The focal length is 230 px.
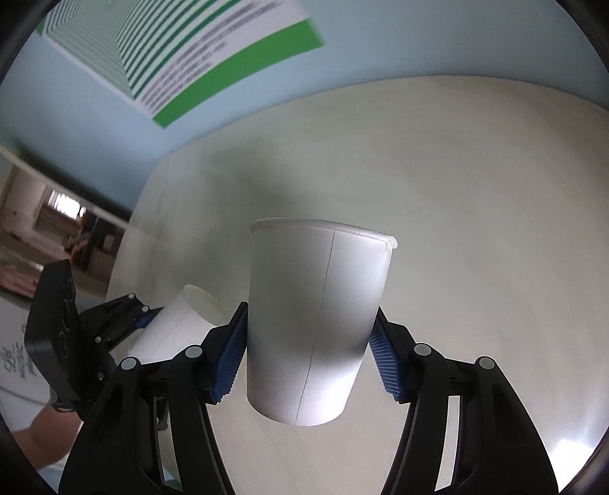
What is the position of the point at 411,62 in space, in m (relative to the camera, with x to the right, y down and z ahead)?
(0.149, -0.263, 0.224)

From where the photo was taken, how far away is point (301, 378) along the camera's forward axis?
0.269 feet

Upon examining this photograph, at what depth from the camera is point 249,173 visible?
0.977 ft

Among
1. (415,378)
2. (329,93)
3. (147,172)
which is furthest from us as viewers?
(147,172)

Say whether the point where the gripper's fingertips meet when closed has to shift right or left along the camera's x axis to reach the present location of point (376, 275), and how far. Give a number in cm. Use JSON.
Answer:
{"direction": "right", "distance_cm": 2.5}

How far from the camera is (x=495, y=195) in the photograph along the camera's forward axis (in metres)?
0.139

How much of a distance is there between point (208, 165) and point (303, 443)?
430 millimetres

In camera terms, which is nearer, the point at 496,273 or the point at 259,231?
the point at 259,231

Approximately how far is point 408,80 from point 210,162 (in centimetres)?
35.0

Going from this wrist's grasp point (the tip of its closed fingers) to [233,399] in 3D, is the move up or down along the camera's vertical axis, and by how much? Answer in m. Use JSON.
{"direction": "down", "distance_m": 0.116}

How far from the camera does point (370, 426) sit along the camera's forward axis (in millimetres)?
129

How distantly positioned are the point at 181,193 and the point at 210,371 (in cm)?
41.5

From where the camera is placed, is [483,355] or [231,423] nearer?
[483,355]

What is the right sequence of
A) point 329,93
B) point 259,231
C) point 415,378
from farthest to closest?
point 329,93 > point 259,231 > point 415,378

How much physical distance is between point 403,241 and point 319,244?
0.383ft

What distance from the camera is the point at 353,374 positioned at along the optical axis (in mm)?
92

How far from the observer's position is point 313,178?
0.778 ft

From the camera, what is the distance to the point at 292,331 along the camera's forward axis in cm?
8.0

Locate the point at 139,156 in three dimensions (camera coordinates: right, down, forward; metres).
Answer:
(-0.616, -0.339, 0.642)

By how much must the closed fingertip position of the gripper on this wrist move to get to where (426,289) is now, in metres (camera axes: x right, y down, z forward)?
(0.084, -0.007, 0.019)

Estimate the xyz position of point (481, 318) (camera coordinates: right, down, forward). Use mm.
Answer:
(120, 48, 121)

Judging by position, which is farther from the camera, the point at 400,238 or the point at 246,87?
the point at 246,87

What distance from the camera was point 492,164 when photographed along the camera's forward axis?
0.477ft

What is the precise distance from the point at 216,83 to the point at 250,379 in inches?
18.64

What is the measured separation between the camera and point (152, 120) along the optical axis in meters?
0.454

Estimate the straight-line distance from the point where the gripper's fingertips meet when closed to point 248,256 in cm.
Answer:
13.4
